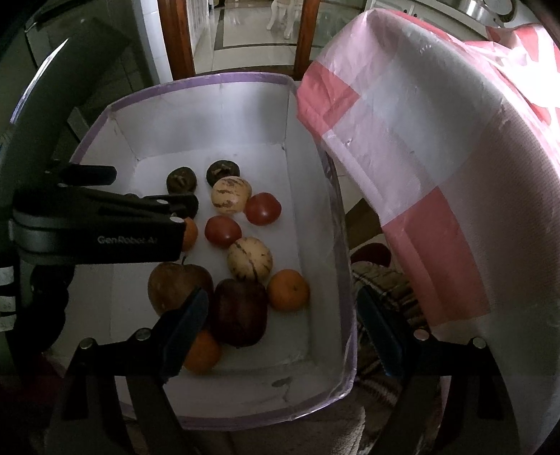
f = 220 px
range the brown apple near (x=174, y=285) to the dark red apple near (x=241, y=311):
59 millimeters
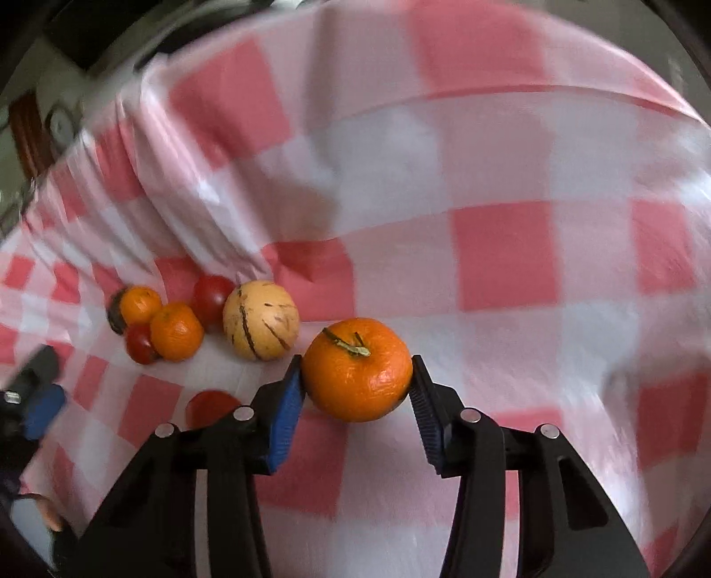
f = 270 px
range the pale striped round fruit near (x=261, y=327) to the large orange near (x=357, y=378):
60 millimeters
